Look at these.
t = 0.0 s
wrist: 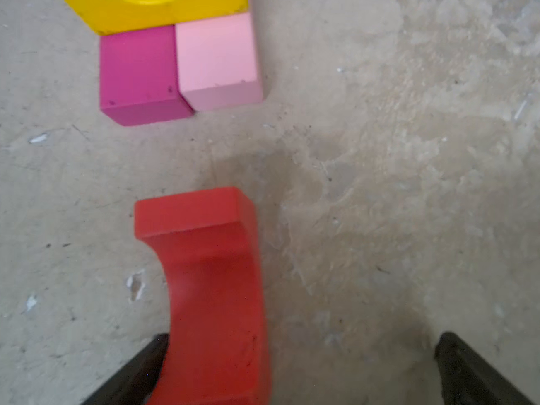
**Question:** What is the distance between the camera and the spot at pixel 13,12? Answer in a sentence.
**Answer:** The spot at pixel 13,12 appears at a camera distance of 137 mm.

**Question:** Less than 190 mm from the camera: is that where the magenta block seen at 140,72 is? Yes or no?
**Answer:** yes

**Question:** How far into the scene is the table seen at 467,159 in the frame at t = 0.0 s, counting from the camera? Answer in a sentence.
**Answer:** The range from the camera to the table seen at 467,159 in the frame at t = 0.0 s is 102 mm.

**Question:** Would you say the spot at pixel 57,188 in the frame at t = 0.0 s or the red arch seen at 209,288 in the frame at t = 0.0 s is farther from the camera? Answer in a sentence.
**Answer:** Of the spot at pixel 57,188 in the frame at t = 0.0 s and the red arch seen at 209,288 in the frame at t = 0.0 s, the one with the larger depth is the spot at pixel 57,188 in the frame at t = 0.0 s.

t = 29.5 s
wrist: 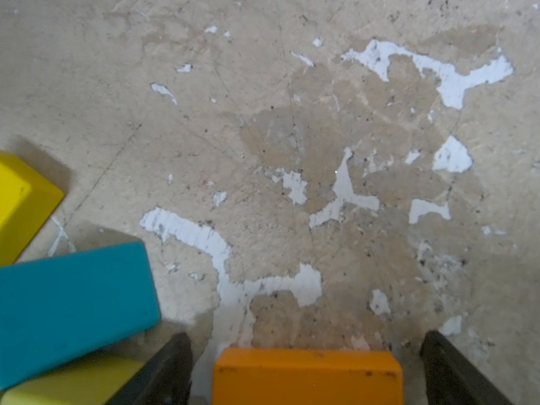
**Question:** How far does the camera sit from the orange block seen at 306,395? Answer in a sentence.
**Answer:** The distance from the camera to the orange block seen at 306,395 is 82 mm.

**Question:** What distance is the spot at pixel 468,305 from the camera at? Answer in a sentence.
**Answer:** The range from the camera to the spot at pixel 468,305 is 93 mm.

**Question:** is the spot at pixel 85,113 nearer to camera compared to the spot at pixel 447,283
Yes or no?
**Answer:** no

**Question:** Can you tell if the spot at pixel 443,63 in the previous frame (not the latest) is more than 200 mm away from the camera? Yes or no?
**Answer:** no

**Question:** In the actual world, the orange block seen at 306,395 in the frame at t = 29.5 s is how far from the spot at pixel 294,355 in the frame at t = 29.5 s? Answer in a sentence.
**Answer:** Between the orange block seen at 306,395 in the frame at t = 29.5 s and the spot at pixel 294,355 in the frame at t = 29.5 s, the distance is 13 mm.

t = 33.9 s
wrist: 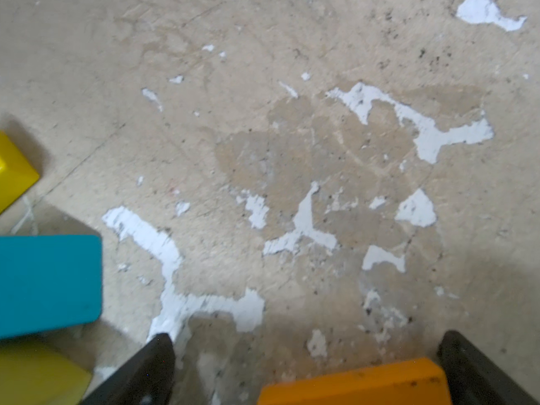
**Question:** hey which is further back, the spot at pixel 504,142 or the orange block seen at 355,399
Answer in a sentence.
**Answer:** Of the spot at pixel 504,142 and the orange block seen at 355,399, the one farther from the camera is the spot at pixel 504,142.

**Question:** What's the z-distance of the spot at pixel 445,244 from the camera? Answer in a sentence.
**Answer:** The distance between the lens and the spot at pixel 445,244 is 99 mm.

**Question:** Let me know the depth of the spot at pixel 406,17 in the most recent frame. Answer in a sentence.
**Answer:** The distance between the lens and the spot at pixel 406,17 in the most recent frame is 119 mm.

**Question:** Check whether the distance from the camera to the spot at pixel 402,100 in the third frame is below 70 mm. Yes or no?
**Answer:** no

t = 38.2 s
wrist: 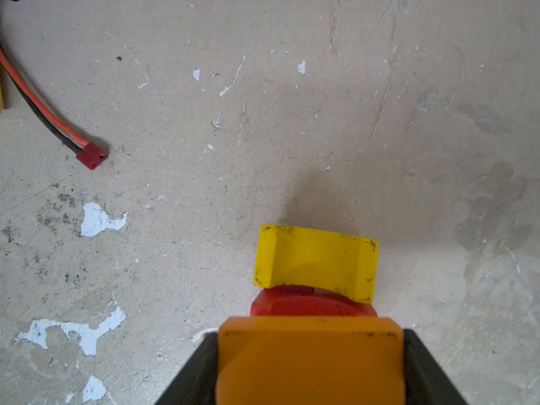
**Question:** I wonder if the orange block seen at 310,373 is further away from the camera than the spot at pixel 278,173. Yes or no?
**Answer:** no

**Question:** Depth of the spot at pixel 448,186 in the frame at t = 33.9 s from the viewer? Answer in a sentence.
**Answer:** The picture puts the spot at pixel 448,186 in the frame at t = 33.9 s at a depth of 103 mm.

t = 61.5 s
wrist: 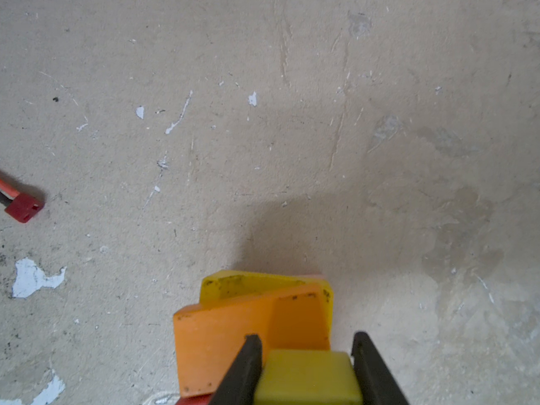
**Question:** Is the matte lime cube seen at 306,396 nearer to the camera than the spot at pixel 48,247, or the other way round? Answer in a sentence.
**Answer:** Looking at the spot at pixel 48,247 and the matte lime cube seen at 306,396, the camera sits closer to the matte lime cube seen at 306,396.

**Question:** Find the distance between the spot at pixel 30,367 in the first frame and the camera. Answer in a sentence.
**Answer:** The distance from the camera to the spot at pixel 30,367 in the first frame is 111 mm.

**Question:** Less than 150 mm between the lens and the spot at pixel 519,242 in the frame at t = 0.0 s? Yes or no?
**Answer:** yes

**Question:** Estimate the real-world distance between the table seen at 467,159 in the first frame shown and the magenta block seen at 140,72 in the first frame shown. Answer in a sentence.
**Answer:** A straight line from the table seen at 467,159 in the first frame shown to the magenta block seen at 140,72 in the first frame shown would be 129 mm long.

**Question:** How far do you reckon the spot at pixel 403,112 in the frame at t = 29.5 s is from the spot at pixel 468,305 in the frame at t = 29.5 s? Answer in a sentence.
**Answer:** From the spot at pixel 403,112 in the frame at t = 29.5 s to the spot at pixel 468,305 in the frame at t = 29.5 s it is 72 mm.

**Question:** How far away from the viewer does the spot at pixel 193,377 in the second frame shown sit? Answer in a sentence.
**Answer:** From where the picture was taken, the spot at pixel 193,377 in the second frame shown is about 104 mm away.

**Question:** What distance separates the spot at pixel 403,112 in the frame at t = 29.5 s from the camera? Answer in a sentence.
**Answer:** Seen from the camera, the spot at pixel 403,112 in the frame at t = 29.5 s lies at a depth of 106 mm.

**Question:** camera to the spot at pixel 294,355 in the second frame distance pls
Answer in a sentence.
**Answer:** Judging by eye, the spot at pixel 294,355 in the second frame is 94 mm from the camera.

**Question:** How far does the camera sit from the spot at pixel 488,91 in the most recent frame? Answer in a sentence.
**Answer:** The spot at pixel 488,91 in the most recent frame sits 162 mm from the camera.

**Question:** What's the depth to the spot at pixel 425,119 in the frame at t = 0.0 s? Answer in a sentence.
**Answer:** The spot at pixel 425,119 in the frame at t = 0.0 s appears at a camera distance of 107 mm.

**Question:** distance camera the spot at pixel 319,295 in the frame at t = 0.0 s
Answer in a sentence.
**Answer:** The spot at pixel 319,295 in the frame at t = 0.0 s sits 102 mm from the camera.

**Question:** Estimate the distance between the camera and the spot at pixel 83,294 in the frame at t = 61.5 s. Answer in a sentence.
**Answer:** The depth of the spot at pixel 83,294 in the frame at t = 61.5 s is 180 mm.

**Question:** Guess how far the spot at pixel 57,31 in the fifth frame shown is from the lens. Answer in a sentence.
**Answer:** Looking through the camera, the spot at pixel 57,31 in the fifth frame shown is about 200 mm away.

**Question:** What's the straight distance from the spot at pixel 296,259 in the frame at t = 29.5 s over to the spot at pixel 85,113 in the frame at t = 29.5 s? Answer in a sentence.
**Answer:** From the spot at pixel 296,259 in the frame at t = 29.5 s to the spot at pixel 85,113 in the frame at t = 29.5 s it is 102 mm.

